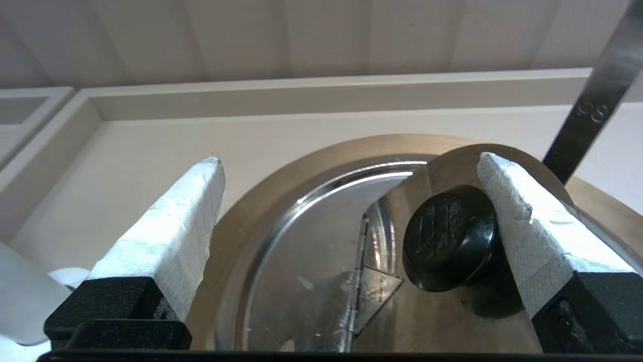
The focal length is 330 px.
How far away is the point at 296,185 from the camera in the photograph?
22.4 centimetres

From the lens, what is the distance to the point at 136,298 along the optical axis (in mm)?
69

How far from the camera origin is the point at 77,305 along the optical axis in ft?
0.22

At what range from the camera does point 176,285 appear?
0.277ft

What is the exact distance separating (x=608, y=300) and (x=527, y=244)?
0.084 ft

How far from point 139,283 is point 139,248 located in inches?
0.46

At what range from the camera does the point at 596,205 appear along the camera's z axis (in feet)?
0.64

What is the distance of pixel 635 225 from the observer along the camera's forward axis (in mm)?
186

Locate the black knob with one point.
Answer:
(446,236)

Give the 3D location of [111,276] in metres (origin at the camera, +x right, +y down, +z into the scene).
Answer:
(-0.048, 0.021, 0.074)

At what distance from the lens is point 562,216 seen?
9.0 cm

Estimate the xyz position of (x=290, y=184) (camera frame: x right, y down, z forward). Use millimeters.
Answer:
(-22, -1, 226)

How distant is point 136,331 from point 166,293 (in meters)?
0.02

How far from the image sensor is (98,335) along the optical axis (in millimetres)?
61

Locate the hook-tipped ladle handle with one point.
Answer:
(592, 106)
